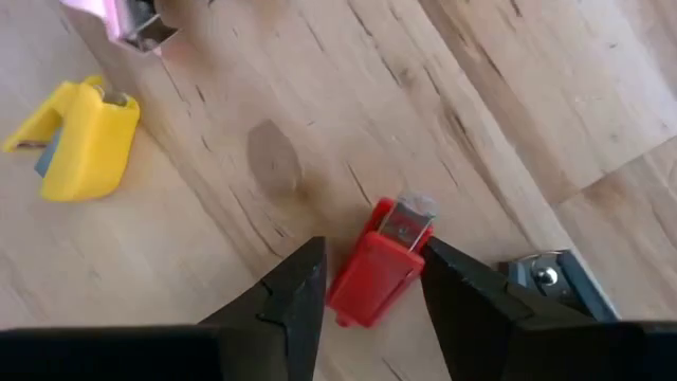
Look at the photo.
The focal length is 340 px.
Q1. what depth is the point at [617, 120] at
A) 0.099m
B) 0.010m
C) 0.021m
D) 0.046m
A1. A) 0.099m

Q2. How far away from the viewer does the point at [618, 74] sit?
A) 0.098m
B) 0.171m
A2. A) 0.098m

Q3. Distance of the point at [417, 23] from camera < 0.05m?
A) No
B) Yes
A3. A) No

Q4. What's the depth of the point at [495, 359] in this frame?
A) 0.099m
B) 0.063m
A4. B) 0.063m

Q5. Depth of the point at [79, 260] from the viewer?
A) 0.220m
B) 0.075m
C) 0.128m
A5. C) 0.128m

